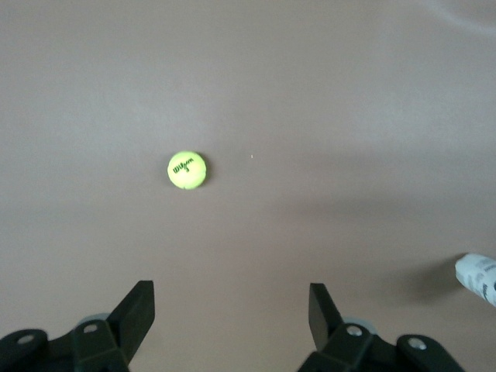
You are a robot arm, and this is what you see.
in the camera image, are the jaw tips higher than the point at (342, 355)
yes
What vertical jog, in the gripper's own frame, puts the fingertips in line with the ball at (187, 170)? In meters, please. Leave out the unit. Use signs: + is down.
-0.064
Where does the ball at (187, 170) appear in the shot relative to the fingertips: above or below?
above
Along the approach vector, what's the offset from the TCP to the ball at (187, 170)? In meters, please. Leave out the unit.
0.366
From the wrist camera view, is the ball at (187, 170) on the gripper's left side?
yes
